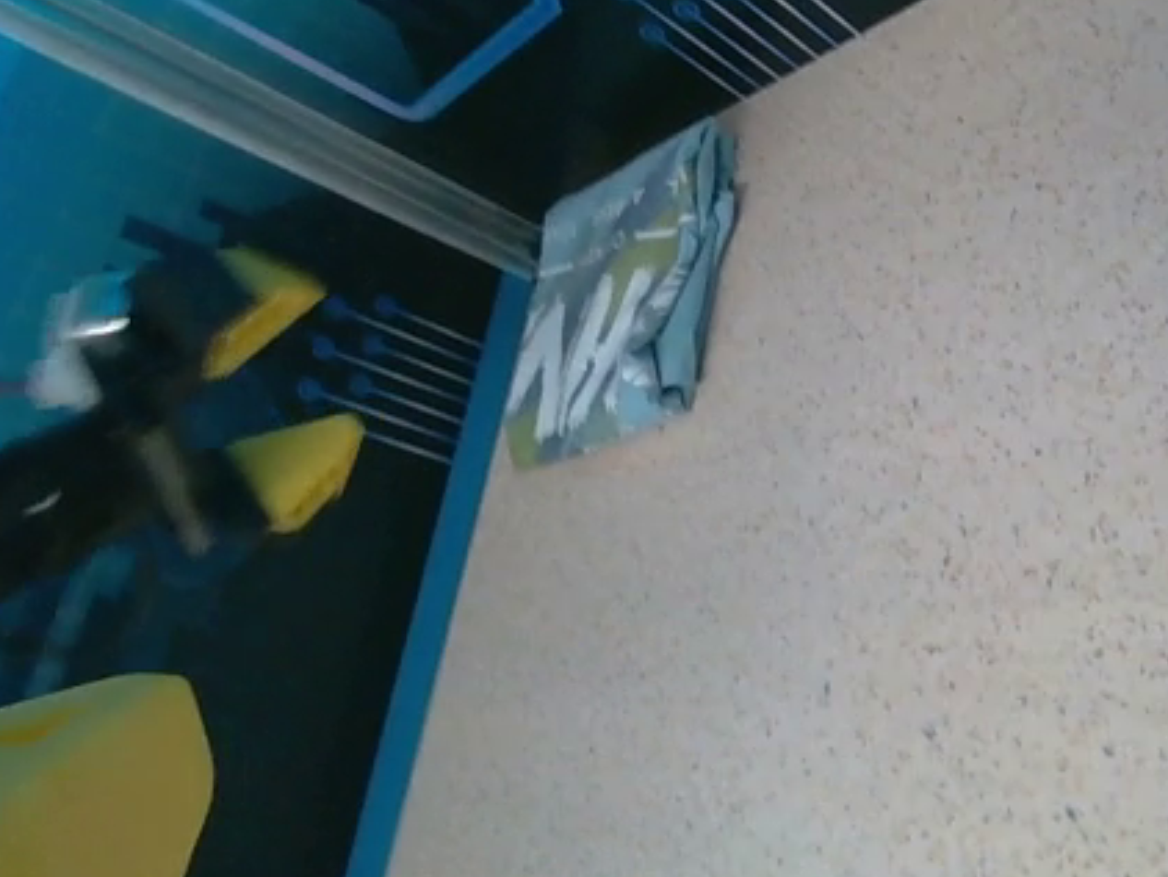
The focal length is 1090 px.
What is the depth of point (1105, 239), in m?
0.479
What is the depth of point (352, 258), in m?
0.916
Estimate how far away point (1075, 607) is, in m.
0.419
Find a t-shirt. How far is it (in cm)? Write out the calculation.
Location: (629, 316)
Edges: (589, 448), (656, 149)
Apparent span = √((656 − 589)² + (448 − 149)²) = 306 px
Physical span ≈ 22.1 cm
Distance = focal length × physical span ÷ apparent span = 1090 × 22.1 ÷ 306 = 78.7 cm
